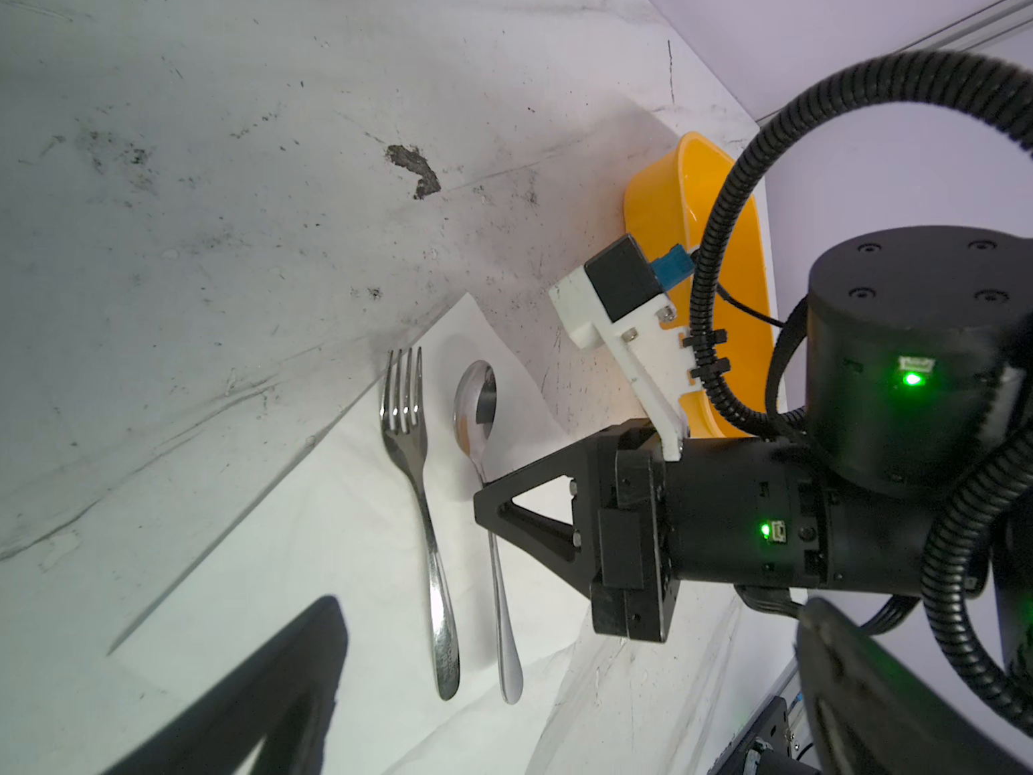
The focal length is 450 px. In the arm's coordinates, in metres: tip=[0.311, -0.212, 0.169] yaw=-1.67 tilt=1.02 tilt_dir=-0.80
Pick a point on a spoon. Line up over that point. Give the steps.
Spoon: at (478, 391)
Spot straight below the gripper: (316, 558)
Gap right in the picture ≈ 0.065 m
Gap up in the picture ≈ 0.074 m
Picture right, in the arm's axes = (cos(yaw), sin(yaw)) = (cos(-1.67), sin(-1.67)) = (-0.099, -0.995)
Picture up, in the arm's axes = (-sin(yaw), cos(yaw)) = (0.995, -0.099)
Move = gap right × picture right + gap up × picture up = 0.065 × (-0.099, -0.995) + 0.074 × (0.995, -0.099) = (0.067, -0.072) m
Goal = tip + move = (0.311, -0.212) + (0.067, -0.072) = (0.378, -0.284) m
Distance to move = √(0.067² + (-0.072)²) = 0.098 m
Lined up before the move (within 0.02 m)? 0.098 ≥ 0.02, so no
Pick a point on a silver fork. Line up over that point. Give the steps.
Silver fork: at (403, 405)
Spot straight below the gripper: (316, 558)
Gap right in the picture ≈ 0.031 m
Gap up in the picture ≈ 0.065 m
Picture right, in the arm's axes = (cos(yaw), sin(yaw)) = (cos(-1.67), sin(-1.67)) = (-0.099, -0.995)
Picture up, in the arm's axes = (-sin(yaw), cos(yaw)) = (0.995, -0.099)
Move = gap right × picture right + gap up × picture up = 0.031 × (-0.099, -0.995) + 0.065 × (0.995, -0.099) = (0.062, -0.037) m
Goal = tip + move = (0.311, -0.212) + (0.062, -0.037) = (0.373, -0.249) m
Distance to move = √(0.062² + (-0.037)²) = 0.072 m
Lined up before the move (within 0.02 m)? 0.072 ≥ 0.02, so no
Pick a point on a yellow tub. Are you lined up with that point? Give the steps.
Yellow tub: at (670, 193)
Spot straight below the gripper: (316, 558)
Gap right in the picture ≈ 0.200 m
Gap up in the picture ≈ 0.232 m
Picture right, in the arm's axes = (cos(yaw), sin(yaw)) = (cos(-1.67), sin(-1.67)) = (-0.099, -0.995)
Picture up, in the arm's axes = (-sin(yaw), cos(yaw)) = (0.995, -0.099)
Move = gap right × picture right + gap up × picture up = 0.200 × (-0.099, -0.995) + 0.232 × (0.995, -0.099) = (0.211, -0.222) m
Goal = tip + move = (0.311, -0.212) + (0.211, -0.222) = (0.522, -0.434) m
Distance to move = √(0.211² + (-0.222)²) = 0.306 m
Lined up (within 0.02 m)? 0.306 ≥ 0.02, so no
